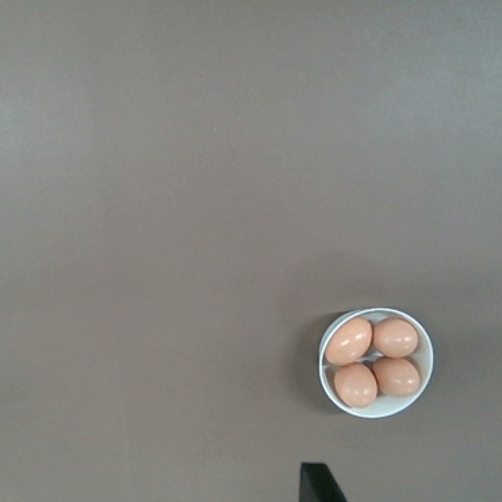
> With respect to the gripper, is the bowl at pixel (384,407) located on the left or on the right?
right
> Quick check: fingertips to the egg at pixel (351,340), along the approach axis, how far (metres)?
0.373 m
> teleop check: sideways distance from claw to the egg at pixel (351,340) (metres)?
right by 0.187 m
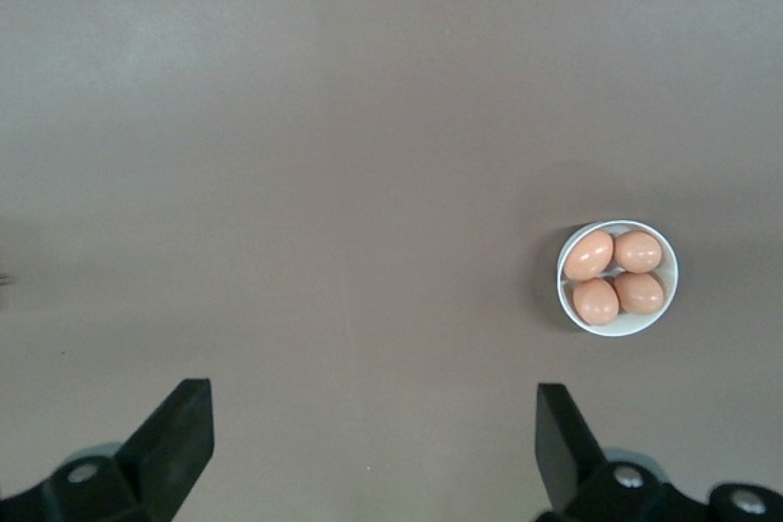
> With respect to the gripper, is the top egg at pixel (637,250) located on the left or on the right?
right
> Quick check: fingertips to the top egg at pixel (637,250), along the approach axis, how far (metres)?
0.362 m
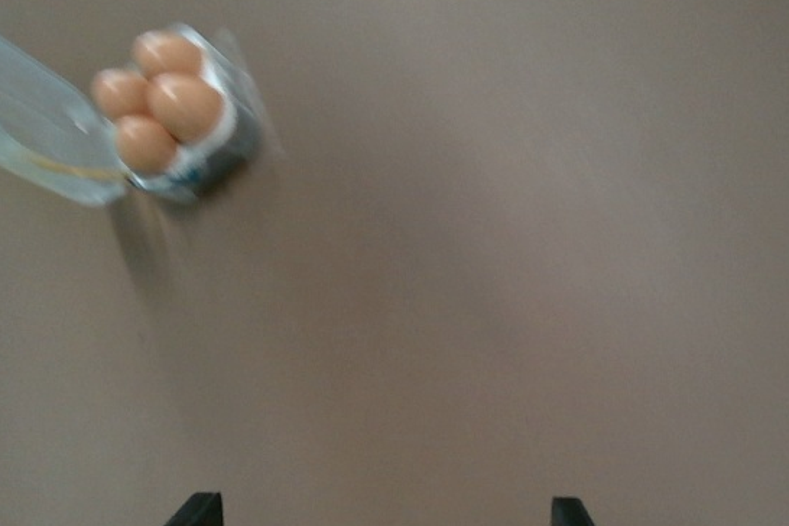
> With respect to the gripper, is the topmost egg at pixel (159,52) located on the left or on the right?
left
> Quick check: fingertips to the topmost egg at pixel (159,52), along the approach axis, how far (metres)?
0.250 m
